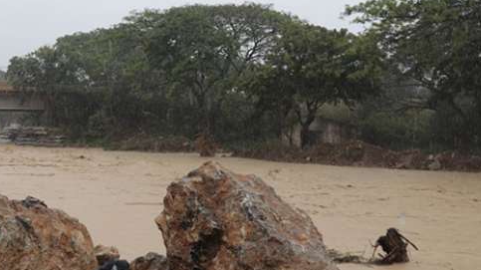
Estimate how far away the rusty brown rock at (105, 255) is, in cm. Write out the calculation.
Endpoints: (95, 254), (120, 254)
Actual size ≈ 21.5 cm
Size in the image = 120 - 95 = 25 px
Focal length ≈ 590 px
Distance = focal length * actual size / size in the image = 590 * 21.5 / 25 = 507.4 cm
